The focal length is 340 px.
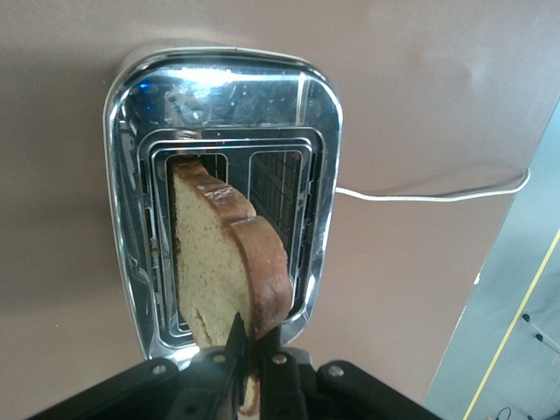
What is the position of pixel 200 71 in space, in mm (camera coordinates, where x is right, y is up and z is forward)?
(-45, 77, 186)

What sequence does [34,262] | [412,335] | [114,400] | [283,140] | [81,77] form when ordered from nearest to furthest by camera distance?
[114,400]
[283,140]
[81,77]
[34,262]
[412,335]

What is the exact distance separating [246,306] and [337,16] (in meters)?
0.358

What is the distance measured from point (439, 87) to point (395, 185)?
150 millimetres

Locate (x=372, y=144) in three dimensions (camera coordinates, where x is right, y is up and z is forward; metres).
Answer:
(0.126, 0.093, 0.472)

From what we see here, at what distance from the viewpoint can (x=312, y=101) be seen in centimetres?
21.5

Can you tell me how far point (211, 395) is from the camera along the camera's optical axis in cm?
9.3

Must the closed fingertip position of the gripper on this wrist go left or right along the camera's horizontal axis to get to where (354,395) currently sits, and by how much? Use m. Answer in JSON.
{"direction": "right", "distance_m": 0.032}

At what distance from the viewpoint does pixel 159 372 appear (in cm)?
10.8

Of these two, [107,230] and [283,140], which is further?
[107,230]

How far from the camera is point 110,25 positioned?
30.5 centimetres

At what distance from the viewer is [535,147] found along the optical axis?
0.610 meters

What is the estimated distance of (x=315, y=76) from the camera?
21.1 centimetres

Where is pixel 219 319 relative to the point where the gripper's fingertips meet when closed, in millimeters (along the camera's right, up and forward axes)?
(-22, 4, 11)

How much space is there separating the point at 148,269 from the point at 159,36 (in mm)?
231

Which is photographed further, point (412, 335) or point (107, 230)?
point (412, 335)

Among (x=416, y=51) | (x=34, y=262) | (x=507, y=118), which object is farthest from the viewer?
(x=507, y=118)

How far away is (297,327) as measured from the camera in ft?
0.997

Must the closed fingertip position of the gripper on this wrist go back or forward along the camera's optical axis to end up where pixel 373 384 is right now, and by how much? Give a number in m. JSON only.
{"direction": "back", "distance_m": 0.060}

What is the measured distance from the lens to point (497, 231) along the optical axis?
2.227 ft

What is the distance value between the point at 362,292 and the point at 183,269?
17.67 inches

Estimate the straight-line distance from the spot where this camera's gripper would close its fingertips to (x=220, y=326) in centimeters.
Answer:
2.4

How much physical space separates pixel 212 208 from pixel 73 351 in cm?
40.3

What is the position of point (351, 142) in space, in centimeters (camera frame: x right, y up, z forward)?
(9.3, 9.3, 45.7)

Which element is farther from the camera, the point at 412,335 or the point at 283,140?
the point at 412,335

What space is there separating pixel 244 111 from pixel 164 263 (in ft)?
0.368

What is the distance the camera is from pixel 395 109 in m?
0.461
